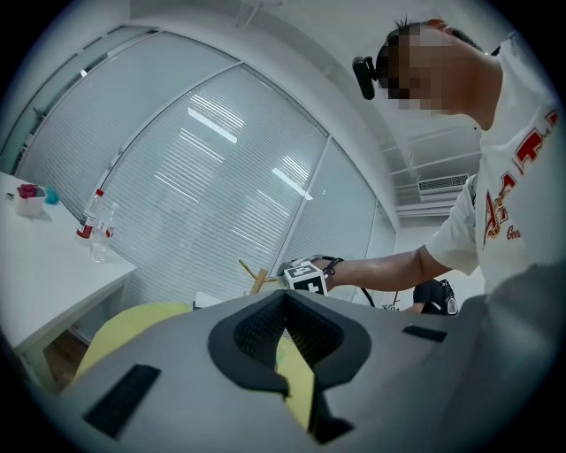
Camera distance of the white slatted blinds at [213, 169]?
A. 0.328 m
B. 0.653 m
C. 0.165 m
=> B
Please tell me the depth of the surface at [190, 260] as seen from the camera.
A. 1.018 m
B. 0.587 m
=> B
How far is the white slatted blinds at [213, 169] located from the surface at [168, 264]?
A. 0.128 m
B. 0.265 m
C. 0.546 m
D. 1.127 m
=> C
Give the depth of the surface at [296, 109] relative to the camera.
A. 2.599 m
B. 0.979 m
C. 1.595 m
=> B
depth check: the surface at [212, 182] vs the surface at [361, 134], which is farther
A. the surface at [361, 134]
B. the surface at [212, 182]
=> A
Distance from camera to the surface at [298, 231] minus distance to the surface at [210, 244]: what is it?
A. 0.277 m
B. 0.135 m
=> A
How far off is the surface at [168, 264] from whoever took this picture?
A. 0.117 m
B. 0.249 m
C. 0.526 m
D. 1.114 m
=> C
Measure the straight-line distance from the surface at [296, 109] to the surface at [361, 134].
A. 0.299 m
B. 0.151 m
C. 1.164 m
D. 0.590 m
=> C
